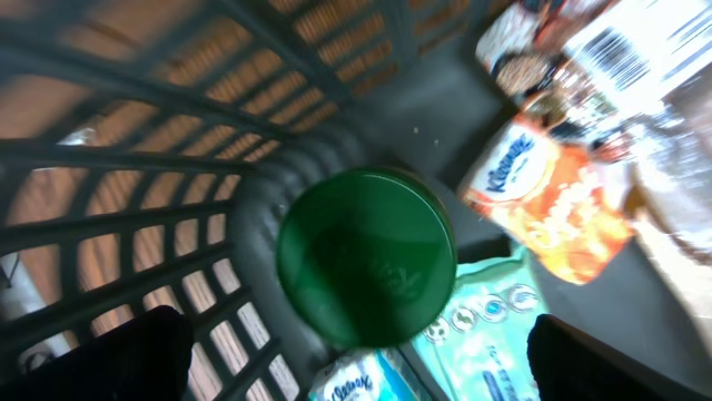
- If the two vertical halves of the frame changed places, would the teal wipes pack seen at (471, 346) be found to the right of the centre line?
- No.
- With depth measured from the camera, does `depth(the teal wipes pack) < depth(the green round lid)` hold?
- No.
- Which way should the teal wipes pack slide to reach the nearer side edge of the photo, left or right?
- Right.
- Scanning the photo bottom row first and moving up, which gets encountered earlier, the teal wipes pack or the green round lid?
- The teal wipes pack.
